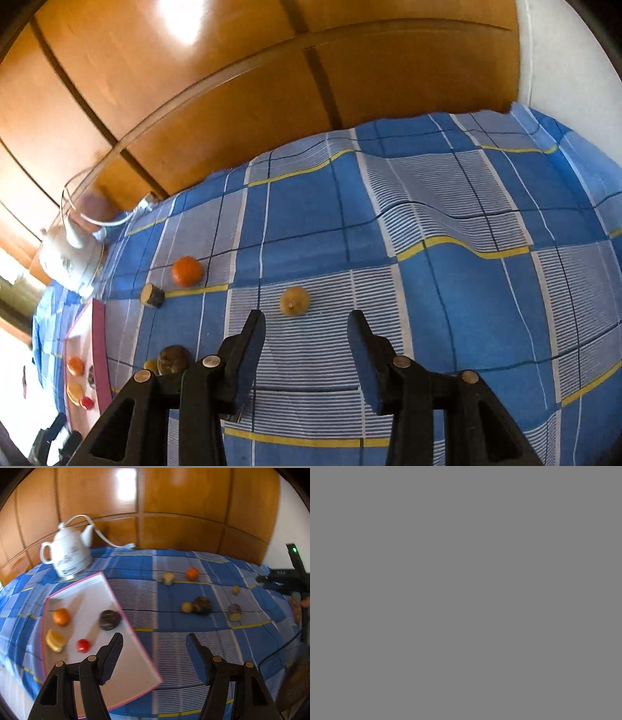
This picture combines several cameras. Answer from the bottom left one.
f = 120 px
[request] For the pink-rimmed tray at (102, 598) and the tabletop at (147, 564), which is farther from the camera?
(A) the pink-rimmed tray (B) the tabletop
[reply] B
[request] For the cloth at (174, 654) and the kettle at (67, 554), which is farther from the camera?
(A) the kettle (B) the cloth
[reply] A
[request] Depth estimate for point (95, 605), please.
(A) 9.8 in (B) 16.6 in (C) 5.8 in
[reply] A
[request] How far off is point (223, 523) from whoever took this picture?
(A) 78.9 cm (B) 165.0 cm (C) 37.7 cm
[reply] C
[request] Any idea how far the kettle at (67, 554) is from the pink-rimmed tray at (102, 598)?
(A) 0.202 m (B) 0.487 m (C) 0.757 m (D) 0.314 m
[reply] A
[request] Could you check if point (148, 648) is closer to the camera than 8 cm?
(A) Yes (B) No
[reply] B
